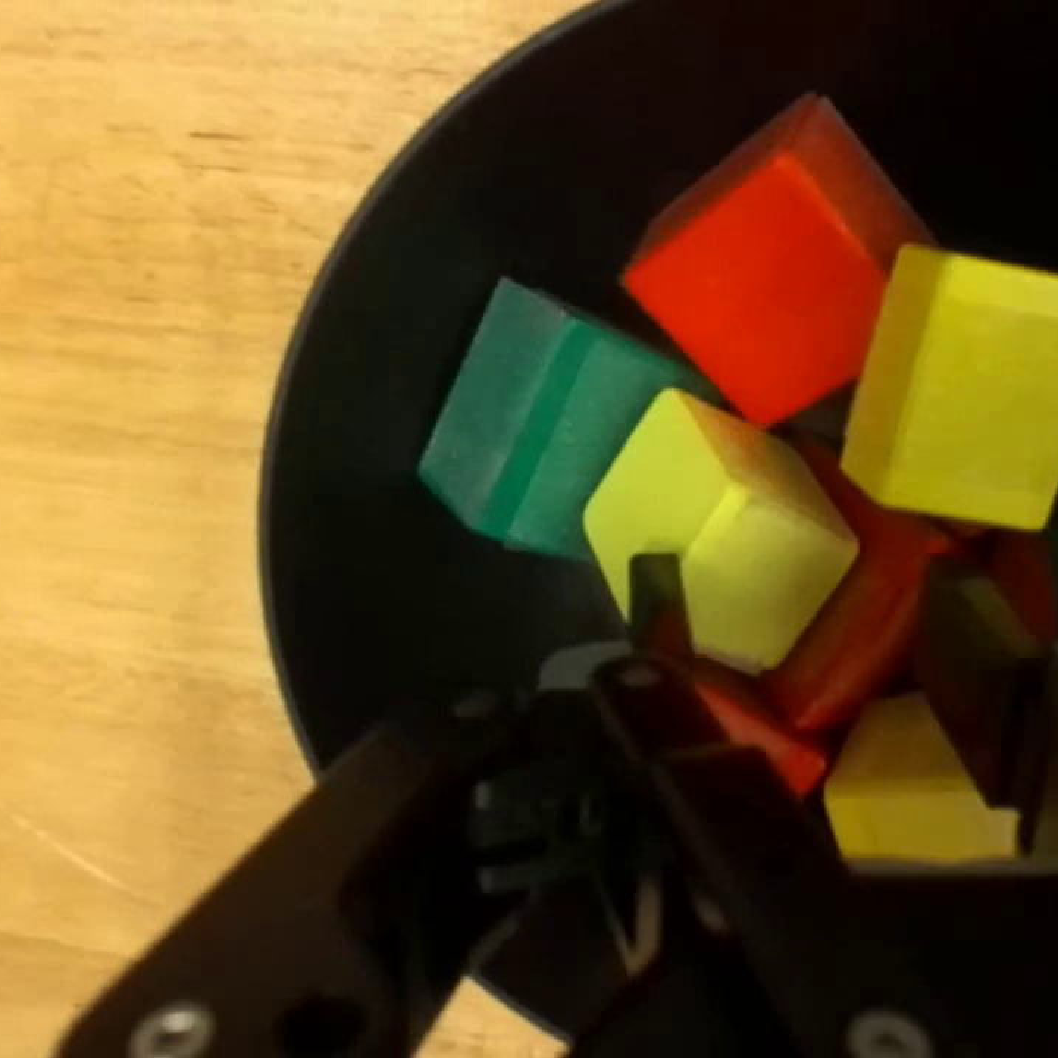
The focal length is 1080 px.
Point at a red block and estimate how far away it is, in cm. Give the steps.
Pixel: (758, 274)
Opposite edges: (688, 354), (890, 184)
Apparent size = sqrt((890 - 688)^2 + (354 - 184)^2) = 264 px
Real size: about 4.1 cm
Depth = focal length * real size / apparent size = 1080 * 4.1 / 264 = 16.8 cm
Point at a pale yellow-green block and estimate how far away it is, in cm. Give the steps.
Pixel: (994, 332)
Opposite edges: (937, 515), (1014, 267)
Apparent size = sqrt((1014 - 937)^2 + (515 - 267)^2) = 260 px
Real size: about 3.5 cm
Depth = focal length * real size / apparent size = 1080 * 3.5 / 260 = 14.5 cm
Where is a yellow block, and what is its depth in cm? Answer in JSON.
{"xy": [908, 813], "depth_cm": 16.7}
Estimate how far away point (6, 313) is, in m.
0.236
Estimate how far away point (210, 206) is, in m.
0.225
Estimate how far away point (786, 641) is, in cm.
18.0
